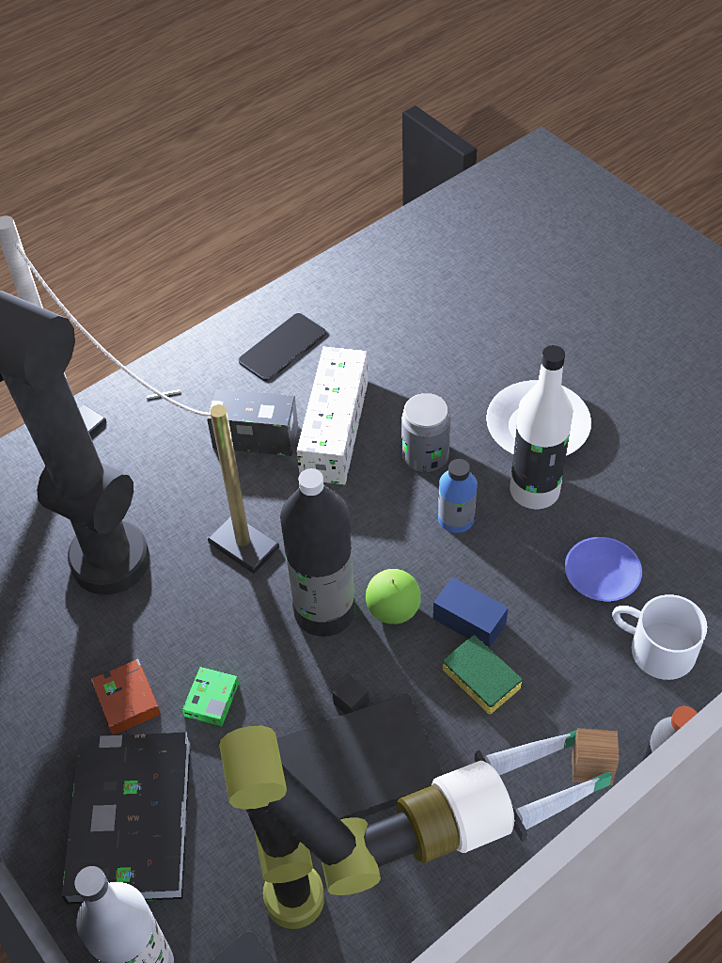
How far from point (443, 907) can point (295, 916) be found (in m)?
0.18

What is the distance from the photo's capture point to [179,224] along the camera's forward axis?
124.75 inches

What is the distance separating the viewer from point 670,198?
3170 millimetres

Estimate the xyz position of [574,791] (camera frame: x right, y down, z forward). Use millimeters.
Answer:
(229, 331, 1311)

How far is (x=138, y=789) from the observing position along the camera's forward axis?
5.121 feet

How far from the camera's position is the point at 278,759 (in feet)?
3.86

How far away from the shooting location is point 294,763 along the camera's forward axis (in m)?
1.58

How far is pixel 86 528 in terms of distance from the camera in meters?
1.68

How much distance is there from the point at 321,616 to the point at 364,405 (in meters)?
0.43

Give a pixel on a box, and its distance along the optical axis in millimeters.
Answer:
(258, 421), 1864 millimeters

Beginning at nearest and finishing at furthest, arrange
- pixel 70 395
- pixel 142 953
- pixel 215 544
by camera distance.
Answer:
1. pixel 142 953
2. pixel 70 395
3. pixel 215 544

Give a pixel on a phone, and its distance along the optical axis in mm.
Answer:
[282,346], 2047 mm

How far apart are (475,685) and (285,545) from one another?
31.8cm

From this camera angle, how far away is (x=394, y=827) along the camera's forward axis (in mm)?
1273

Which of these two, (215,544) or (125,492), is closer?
(125,492)

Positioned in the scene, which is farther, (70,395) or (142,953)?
(70,395)

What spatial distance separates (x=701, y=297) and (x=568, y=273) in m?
0.23

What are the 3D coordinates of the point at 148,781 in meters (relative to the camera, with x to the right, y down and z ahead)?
(-0.272, 0.383, 1.567)

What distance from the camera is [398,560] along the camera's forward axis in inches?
70.63
